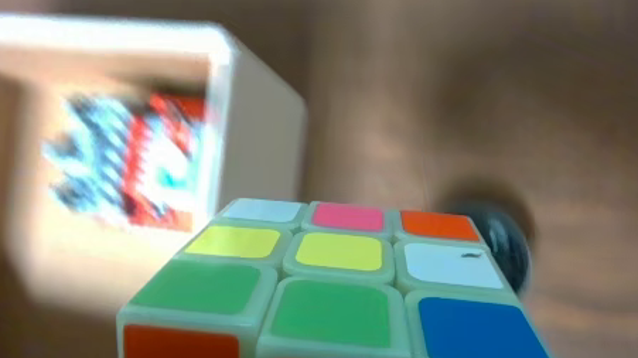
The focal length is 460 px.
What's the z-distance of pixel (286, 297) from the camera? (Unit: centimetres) It's roughly 6.8 centimetres from the lens.
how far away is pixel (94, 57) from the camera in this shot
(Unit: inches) It's about 7.7 inches away.
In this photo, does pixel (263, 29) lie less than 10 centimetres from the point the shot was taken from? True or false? false
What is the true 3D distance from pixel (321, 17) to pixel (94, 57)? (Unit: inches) Best guess: 4.6 inches.
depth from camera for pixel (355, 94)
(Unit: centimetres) I'd estimate 24.4 centimetres.
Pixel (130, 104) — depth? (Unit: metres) 0.202 metres.
